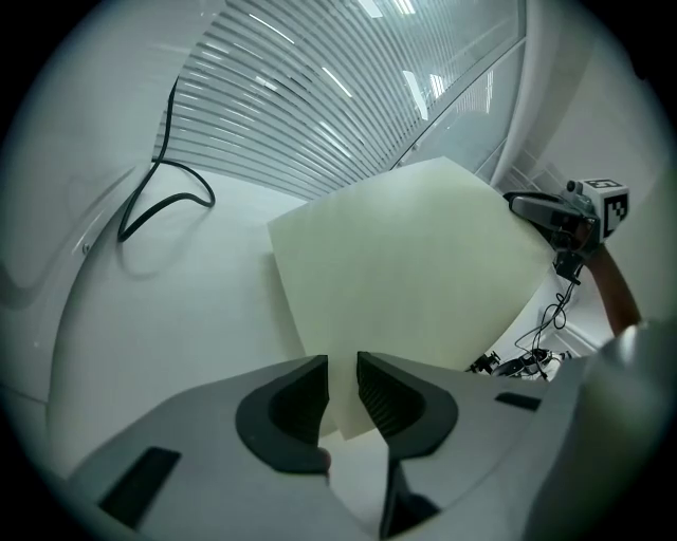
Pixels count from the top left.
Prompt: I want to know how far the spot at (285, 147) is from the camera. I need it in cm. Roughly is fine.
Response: 32 cm

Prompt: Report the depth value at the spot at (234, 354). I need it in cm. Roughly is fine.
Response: 12 cm

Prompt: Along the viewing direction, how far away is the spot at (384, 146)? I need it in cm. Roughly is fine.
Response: 48 cm

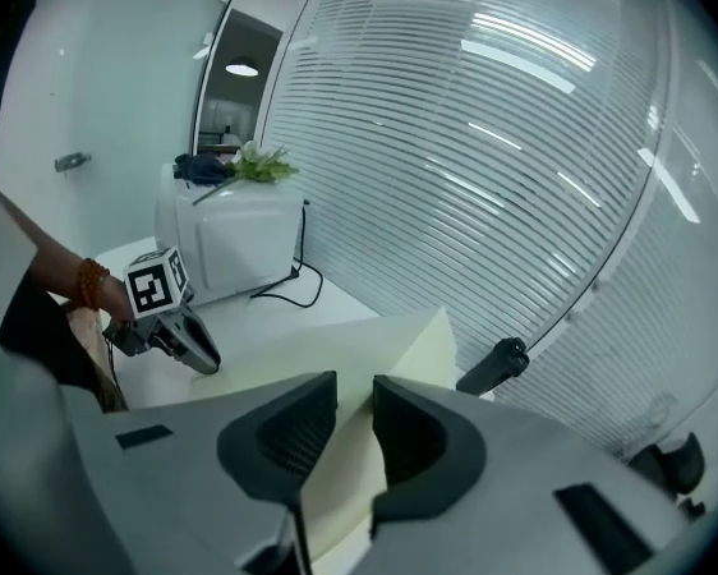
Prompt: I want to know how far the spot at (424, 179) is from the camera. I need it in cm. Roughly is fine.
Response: 40 cm

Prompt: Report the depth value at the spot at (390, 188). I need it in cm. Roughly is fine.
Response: 45 cm

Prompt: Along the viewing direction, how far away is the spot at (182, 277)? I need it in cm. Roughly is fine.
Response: 22 cm

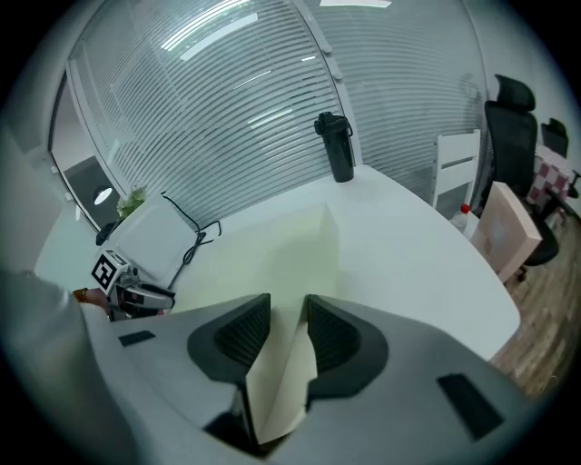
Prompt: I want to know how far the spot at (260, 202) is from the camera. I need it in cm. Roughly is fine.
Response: 55 cm

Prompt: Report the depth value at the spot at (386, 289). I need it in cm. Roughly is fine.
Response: 17 cm

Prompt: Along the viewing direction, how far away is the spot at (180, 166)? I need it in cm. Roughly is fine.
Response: 44 cm

